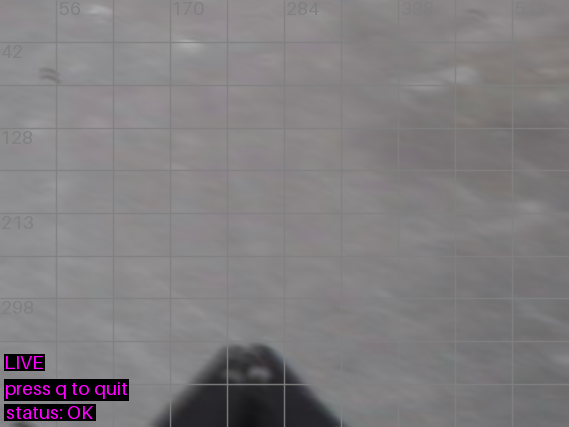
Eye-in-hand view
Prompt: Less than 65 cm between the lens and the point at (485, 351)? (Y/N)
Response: Y

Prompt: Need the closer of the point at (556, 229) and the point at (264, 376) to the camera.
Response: The point at (264, 376)

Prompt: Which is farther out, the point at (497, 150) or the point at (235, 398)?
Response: The point at (497, 150)

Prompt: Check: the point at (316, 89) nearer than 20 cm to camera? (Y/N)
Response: N

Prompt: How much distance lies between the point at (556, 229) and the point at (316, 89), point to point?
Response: 14.6 cm

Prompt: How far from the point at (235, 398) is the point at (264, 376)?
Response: 0.9 cm

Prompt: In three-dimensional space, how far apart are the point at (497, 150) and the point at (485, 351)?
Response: 11.9 cm

